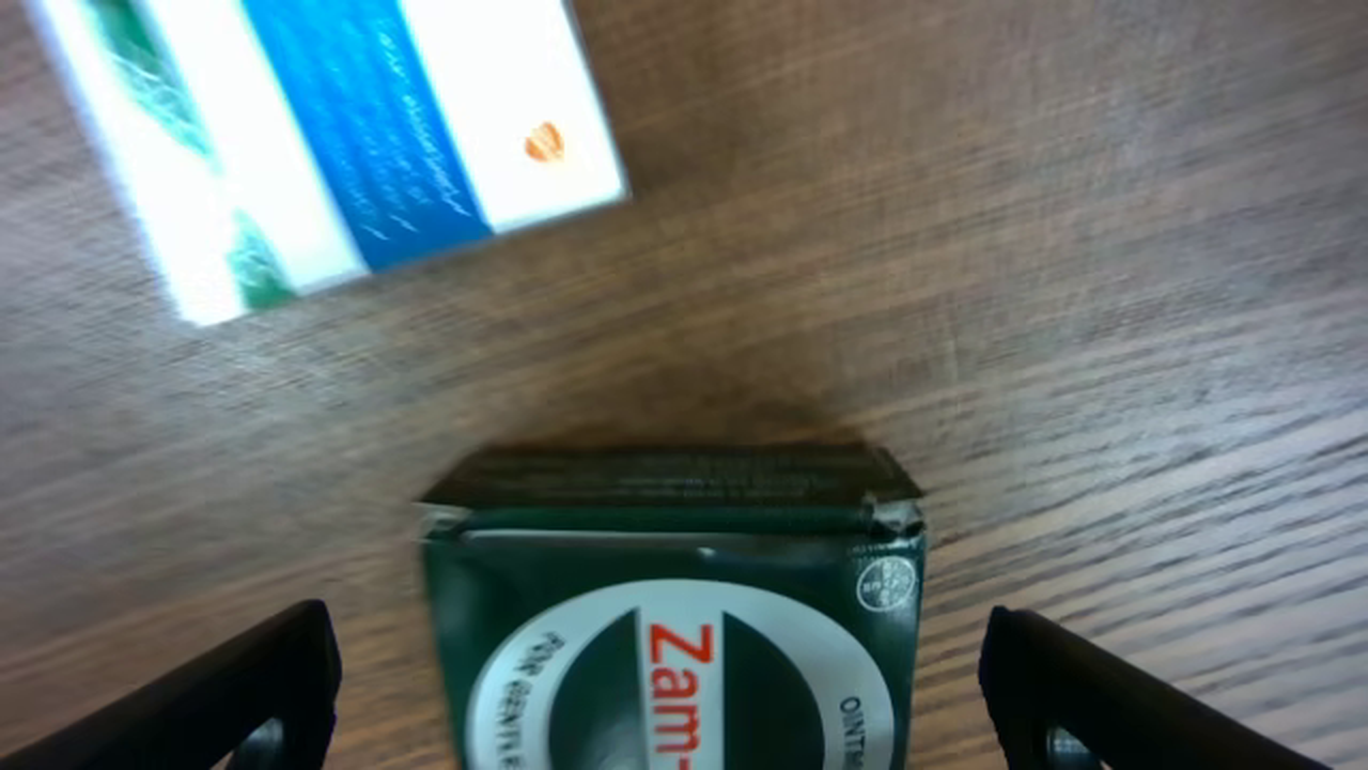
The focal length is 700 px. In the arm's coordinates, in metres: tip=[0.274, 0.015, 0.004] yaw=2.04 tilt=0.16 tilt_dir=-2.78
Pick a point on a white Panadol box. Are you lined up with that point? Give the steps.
White Panadol box: pixel (345, 135)
Going straight down, the gripper lands at: (676, 637)
Error right in the image: about -0.033 m
Error up in the image: about 0.064 m
Image right, in the arm's axes = (cos(yaw), sin(yaw)) = (cos(2.04), sin(2.04)) = (-0.452, 0.892)
Image up, in the arm's axes = (-sin(yaw), cos(yaw)) = (-0.892, -0.452)
Move = error right * image right + error up * image up = -0.033 * (-0.452, 0.892) + 0.064 * (-0.892, -0.452) = (-0.042, -0.058) m
Target = tip + move = (0.274, 0.015) + (-0.042, -0.058) = (0.232, -0.043) m
Distance to move = sqrt((-0.042)^2 + (-0.058)^2) = 0.072 m
Lined up (within 0.02 m)? 0.072 >= 0.02, so no
